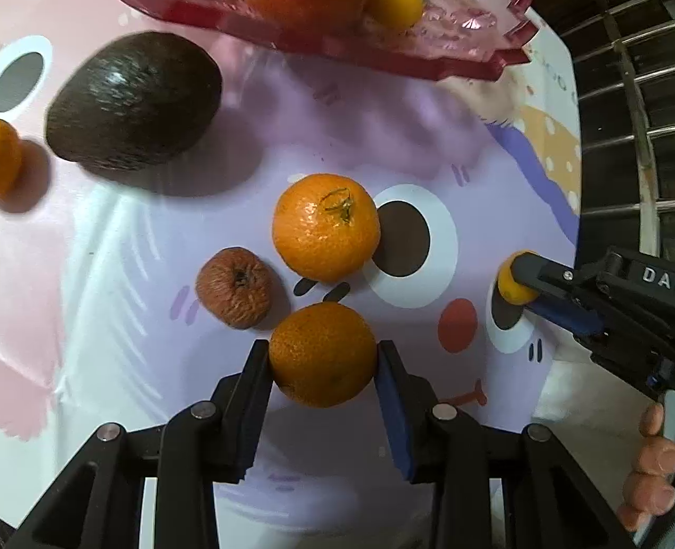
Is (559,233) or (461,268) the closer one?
(461,268)

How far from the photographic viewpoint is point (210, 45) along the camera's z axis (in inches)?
5.13

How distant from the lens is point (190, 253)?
13.4 centimetres

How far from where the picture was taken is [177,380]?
0.434 feet

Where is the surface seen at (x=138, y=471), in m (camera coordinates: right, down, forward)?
(-0.048, 0.049, 0.058)

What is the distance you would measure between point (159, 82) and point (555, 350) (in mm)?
323

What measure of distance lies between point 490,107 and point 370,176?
0.126m

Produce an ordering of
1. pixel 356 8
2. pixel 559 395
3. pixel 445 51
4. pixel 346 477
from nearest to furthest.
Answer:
1. pixel 356 8
2. pixel 445 51
3. pixel 346 477
4. pixel 559 395

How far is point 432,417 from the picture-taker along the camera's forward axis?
0.073 meters

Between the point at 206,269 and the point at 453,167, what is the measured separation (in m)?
0.154

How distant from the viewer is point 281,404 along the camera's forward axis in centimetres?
15.1

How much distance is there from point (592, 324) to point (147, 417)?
243mm

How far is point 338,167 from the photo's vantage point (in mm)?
158

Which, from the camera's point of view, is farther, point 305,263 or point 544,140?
point 544,140

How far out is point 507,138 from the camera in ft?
0.678

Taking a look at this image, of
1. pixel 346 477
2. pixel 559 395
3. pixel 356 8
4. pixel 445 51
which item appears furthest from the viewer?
pixel 559 395

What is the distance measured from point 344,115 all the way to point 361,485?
0.703 ft

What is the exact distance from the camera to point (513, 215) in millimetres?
208

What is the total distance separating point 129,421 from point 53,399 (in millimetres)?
45

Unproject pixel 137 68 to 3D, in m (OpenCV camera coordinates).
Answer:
(-0.065, -0.068, 0.076)

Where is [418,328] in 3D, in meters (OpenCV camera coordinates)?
(0.046, 0.030, 0.178)

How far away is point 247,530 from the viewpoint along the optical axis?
0.144 meters
